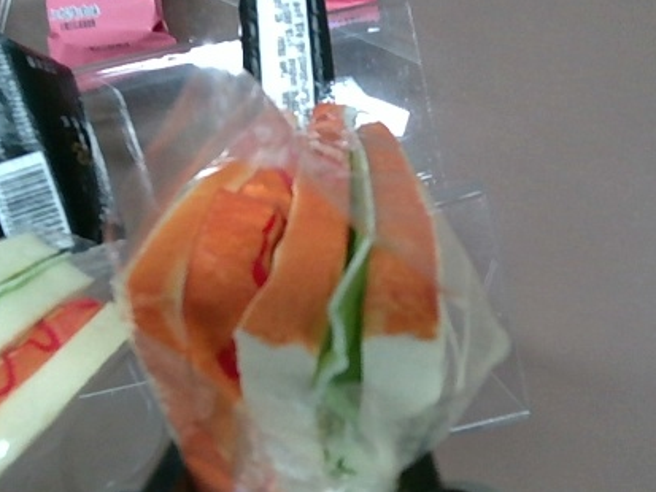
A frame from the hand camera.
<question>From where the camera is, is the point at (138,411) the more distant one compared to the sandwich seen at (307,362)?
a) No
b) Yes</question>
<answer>b</answer>
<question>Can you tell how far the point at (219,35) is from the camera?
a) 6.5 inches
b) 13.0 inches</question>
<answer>b</answer>
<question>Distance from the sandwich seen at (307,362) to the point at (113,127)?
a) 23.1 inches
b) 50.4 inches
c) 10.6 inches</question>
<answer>c</answer>
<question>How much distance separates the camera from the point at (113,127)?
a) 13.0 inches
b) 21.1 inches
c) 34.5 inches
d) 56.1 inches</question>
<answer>a</answer>
